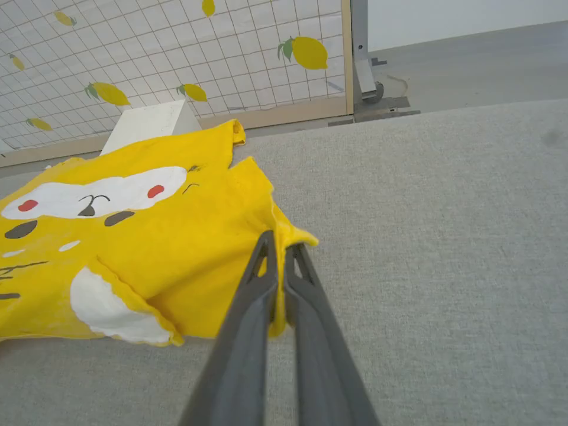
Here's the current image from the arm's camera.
> Please report the distance between the lens and pixel column 416, row 281. Measure in centimetres. Number only.
21.0
> How far away from the viewer does pixel column 263, row 71 sit? Measure in centimetres. Number only.
76.2
> For this image, determine the depth of pixel column 442, row 112. Measure in centimetres. Number only.
32.8
> How far back from the lens is pixel column 505, row 135? Measure in centimetres. Number only.
27.8
> From the camera's point of view, is pixel column 386, row 73 more than 40 centimetres away?
Yep
> Quick check: how far is pixel column 110, row 378 from pixel column 493, row 212? Measure in centimetres. Number only.
31.9
> Work out how far pixel column 493, row 212 is from the camera's viewpoint. Measure in centimetres. Number only.
23.1
> What distance is pixel column 110, row 378 from the camera at? Measure in centimetres. Number only.
21.1
